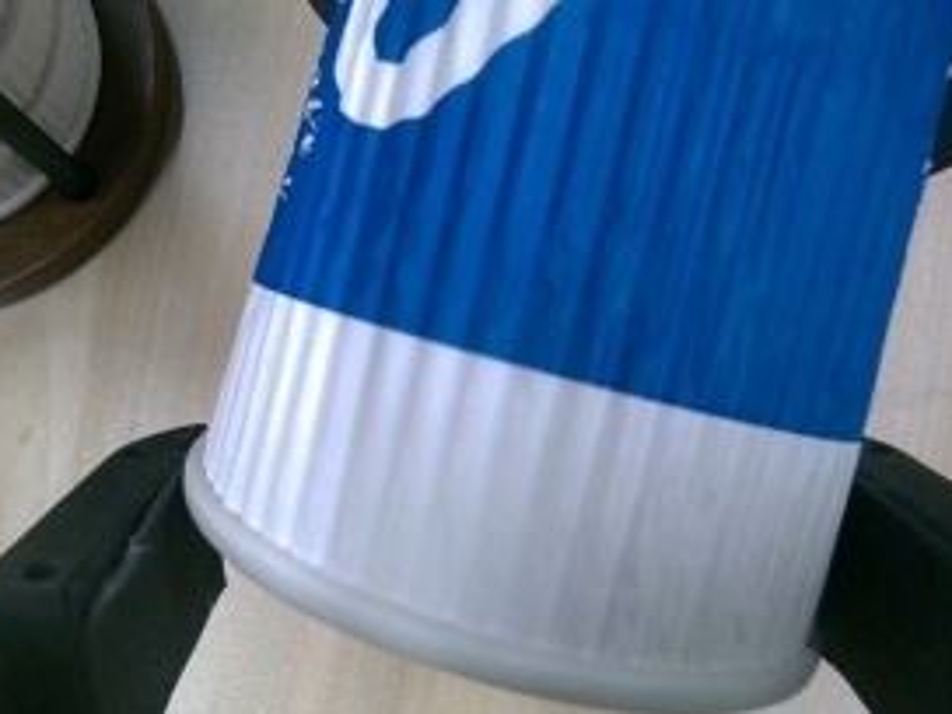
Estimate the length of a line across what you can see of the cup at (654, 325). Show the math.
Real span ≈ 5.3 cm
Edge pixels: (270, 237), (874, 376)
Apparent span = √((874 - 270)² + (376 - 237)²) = 620 px
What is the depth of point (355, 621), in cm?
6.1
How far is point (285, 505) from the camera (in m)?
0.063
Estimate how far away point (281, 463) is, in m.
0.063
